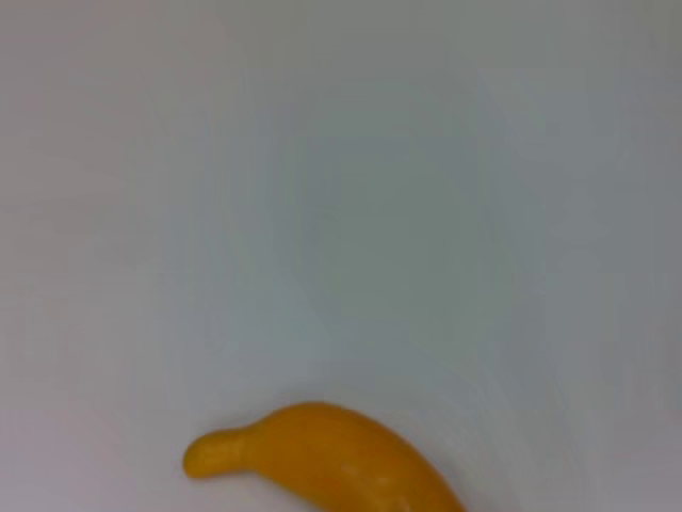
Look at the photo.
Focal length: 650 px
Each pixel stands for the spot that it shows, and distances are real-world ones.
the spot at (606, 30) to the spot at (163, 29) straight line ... 9 in
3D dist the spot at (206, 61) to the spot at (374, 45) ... 4 in
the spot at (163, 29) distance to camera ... 14 in
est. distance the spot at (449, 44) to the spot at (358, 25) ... 2 in
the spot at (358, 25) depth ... 14 in
